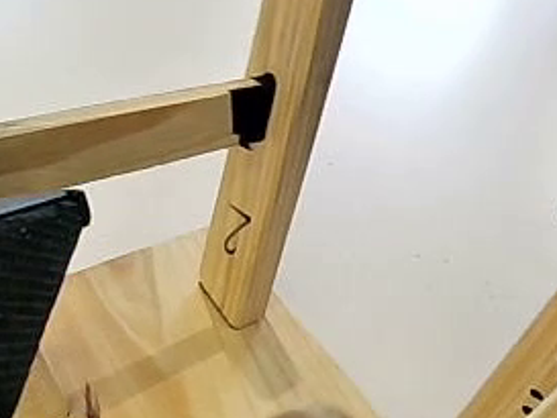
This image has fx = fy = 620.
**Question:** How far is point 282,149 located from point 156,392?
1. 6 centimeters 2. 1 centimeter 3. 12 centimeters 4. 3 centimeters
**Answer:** 3

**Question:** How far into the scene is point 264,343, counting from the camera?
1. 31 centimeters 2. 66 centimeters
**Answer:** 1

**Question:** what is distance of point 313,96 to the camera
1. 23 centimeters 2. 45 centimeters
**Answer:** 1

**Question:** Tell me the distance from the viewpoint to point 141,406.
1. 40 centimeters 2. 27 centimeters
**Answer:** 2

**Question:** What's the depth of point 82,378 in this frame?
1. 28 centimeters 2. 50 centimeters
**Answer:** 1

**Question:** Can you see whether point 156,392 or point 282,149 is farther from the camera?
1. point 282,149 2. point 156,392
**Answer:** 2

